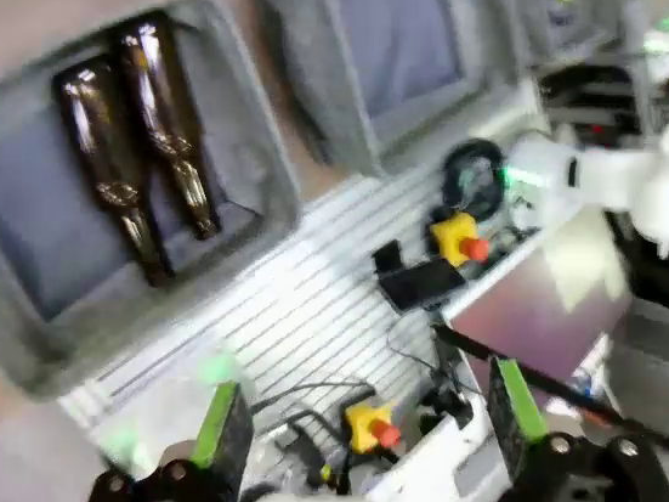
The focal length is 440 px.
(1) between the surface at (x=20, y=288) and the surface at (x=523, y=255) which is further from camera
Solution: the surface at (x=523, y=255)
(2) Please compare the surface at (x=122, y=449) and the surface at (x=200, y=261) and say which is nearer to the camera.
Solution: the surface at (x=200, y=261)
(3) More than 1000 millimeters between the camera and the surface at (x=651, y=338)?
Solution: yes
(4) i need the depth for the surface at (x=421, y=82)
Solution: 502 millimeters
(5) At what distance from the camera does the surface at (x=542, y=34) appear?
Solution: 523 millimeters
